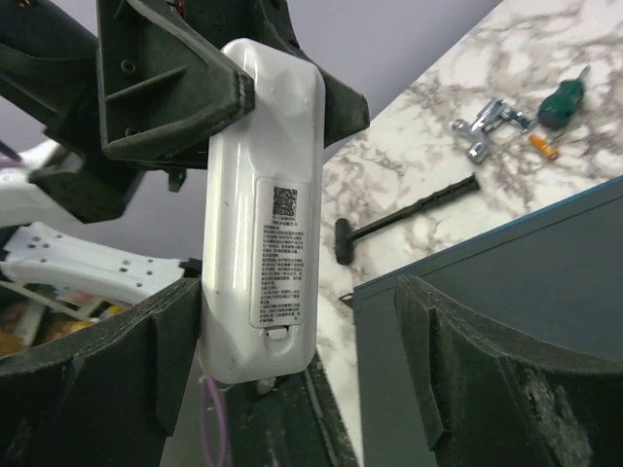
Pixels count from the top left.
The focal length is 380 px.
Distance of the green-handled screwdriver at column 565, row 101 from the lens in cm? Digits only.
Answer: 40.6
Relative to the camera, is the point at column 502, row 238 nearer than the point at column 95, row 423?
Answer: No.
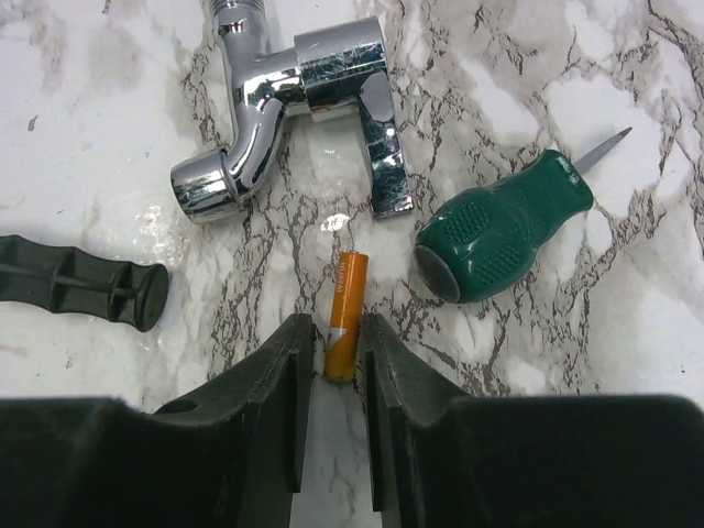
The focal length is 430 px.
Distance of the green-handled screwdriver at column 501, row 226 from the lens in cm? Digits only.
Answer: 12.9
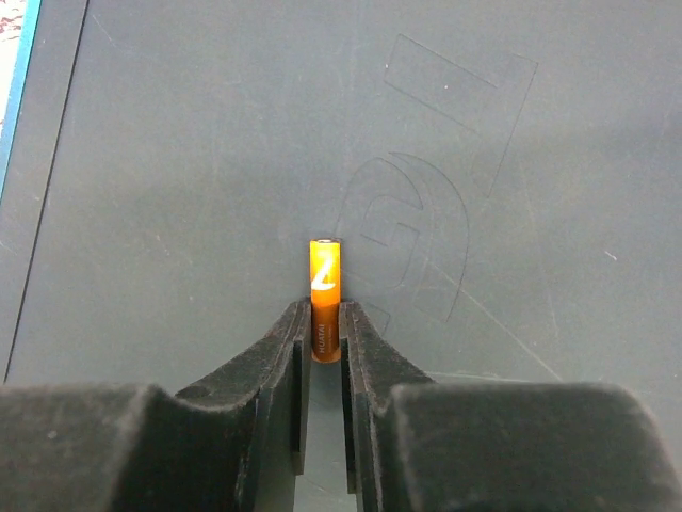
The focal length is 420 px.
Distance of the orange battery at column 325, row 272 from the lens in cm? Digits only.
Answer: 14.1
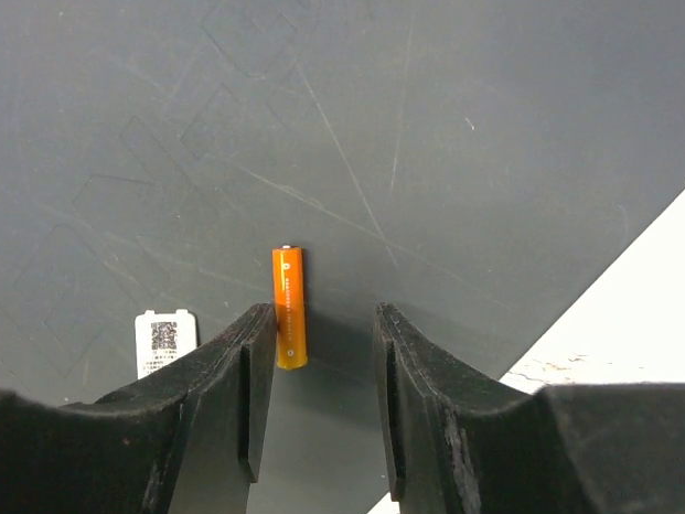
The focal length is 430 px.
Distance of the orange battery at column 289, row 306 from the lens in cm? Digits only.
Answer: 15.6
